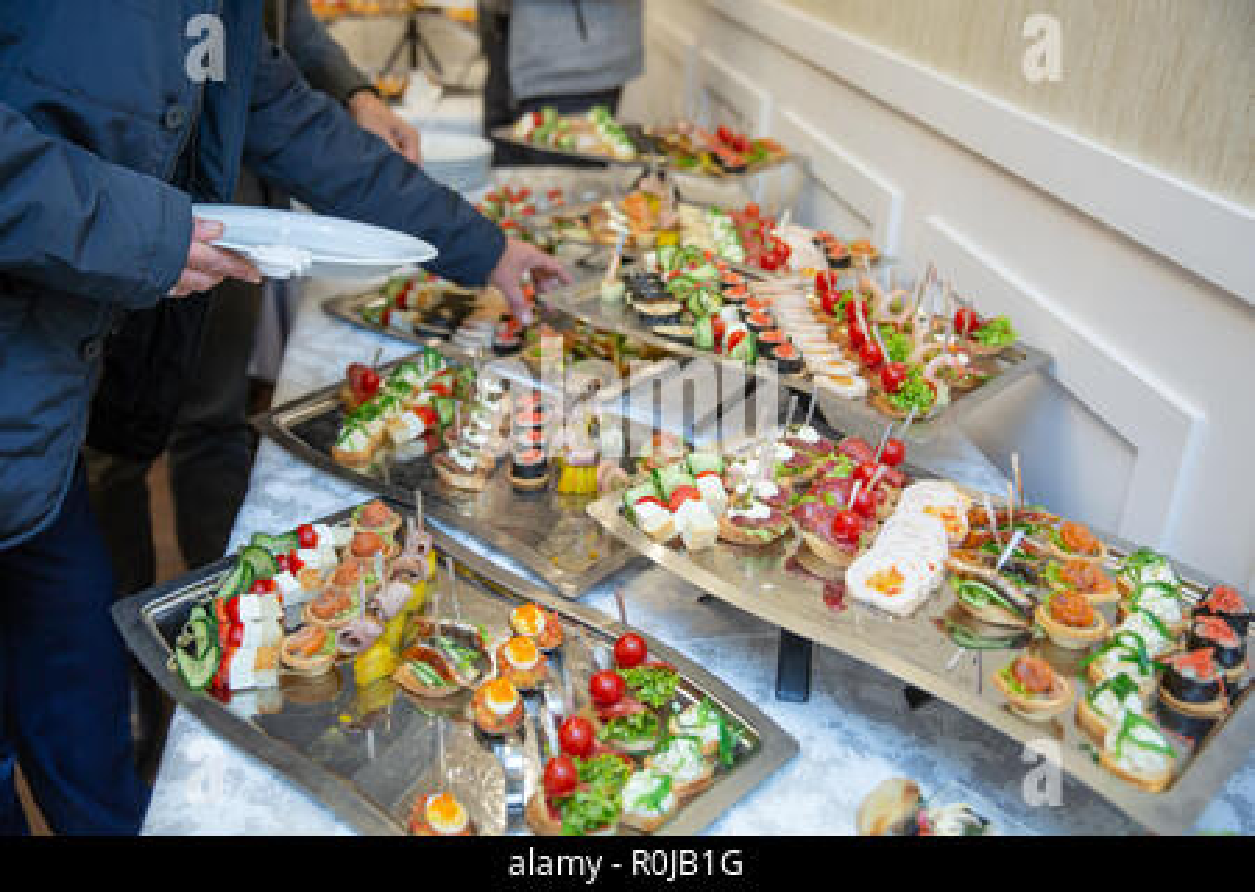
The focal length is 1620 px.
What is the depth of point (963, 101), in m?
1.93
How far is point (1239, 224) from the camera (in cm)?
146.0
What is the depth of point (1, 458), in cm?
145.8
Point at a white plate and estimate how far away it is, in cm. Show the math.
Location: (313, 243)
Edges: (193, 213), (430, 260)
Apparent size = sqrt((430 - 193)**2 + (260 - 213)**2) = 242 px
Actual size ~ 23.3 cm
Distance = focal length * actual size / apparent size = 1620 * 23.3 / 242 = 156.0 cm
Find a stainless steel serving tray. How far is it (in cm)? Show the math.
Location: (408, 728)
Edges: (140, 662), (793, 751)
Apparent size = sqrt((793 - 140)**2 + (751 - 662)**2) = 659 px
Actual size ~ 54.6 cm
Distance = focal length * actual size / apparent size = 1620 * 54.6 / 659 = 134.2 cm
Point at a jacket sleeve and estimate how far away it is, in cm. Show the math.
Location: (358, 174)
Edges: (252, 98), (495, 266)
Apparent size = sqrt((495 - 252)**2 + (266 - 98)**2) = 295 px
Actual size ~ 34.3 cm
Distance = focal length * actual size / apparent size = 1620 * 34.3 / 295 = 188.4 cm
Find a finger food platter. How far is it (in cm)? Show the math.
Location: (439, 687)
Edges: (121, 603), (773, 770)
Apparent size = sqrt((773 - 121)**2 + (770 - 603)**2) = 673 px
Actual size ~ 57.7 cm
Distance = focal length * actual size / apparent size = 1620 * 57.7 / 673 = 138.9 cm
